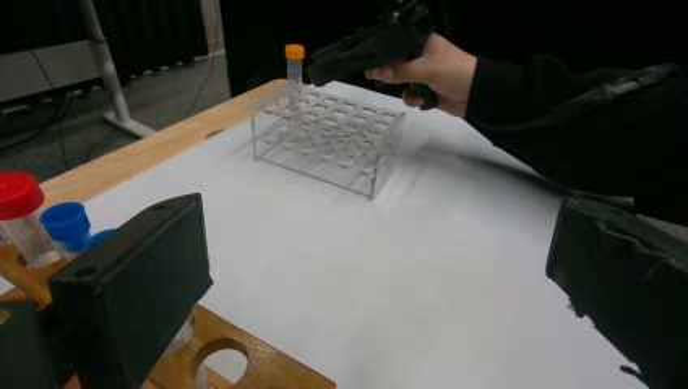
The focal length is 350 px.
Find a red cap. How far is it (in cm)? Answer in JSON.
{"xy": [21, 196], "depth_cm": 15.1}
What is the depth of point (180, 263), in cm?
7.7
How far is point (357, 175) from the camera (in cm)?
40.9
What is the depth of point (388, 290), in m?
0.287
